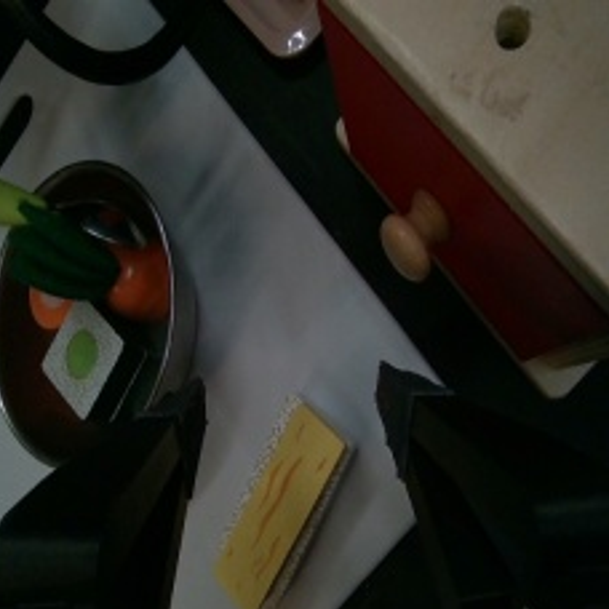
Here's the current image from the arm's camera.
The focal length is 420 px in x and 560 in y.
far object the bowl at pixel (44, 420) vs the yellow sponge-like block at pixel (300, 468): The bowl.
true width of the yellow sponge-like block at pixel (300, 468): 3.0cm.
